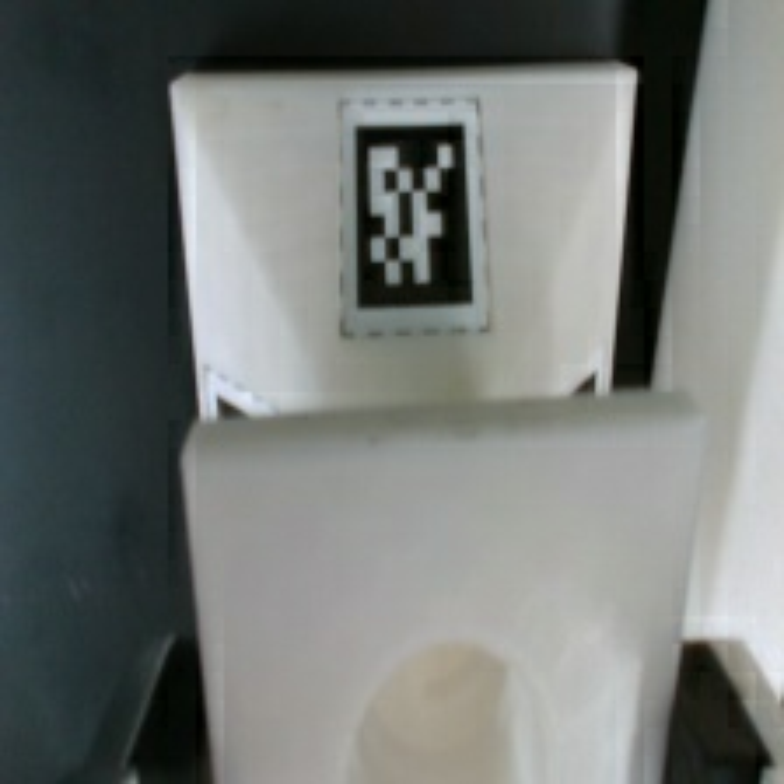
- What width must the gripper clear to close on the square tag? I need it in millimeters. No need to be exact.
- 27 mm
